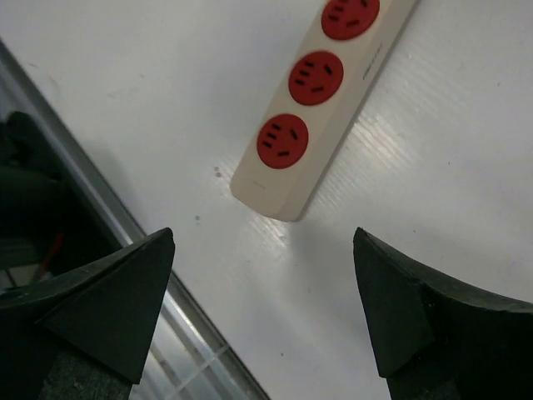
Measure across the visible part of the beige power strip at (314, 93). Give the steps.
Actual span ≈ 5.1 cm
Edges: (285, 78), (353, 115)
Span in pixels = √((353 − 285)² + (115 − 78)²) = 77 px
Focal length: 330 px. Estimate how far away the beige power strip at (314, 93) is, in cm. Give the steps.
Distance from the camera = focal length × actual span ÷ span in pixels = 330 × 5.1 ÷ 77 = 21.9 cm
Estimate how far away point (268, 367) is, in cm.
23.9
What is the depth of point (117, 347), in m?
0.099
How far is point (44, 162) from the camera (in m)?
0.308
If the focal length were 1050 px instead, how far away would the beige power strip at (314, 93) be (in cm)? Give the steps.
Distance from the camera = focal length × actual span ÷ span in pixels = 1050 × 5.1 ÷ 77 = 69.5 cm
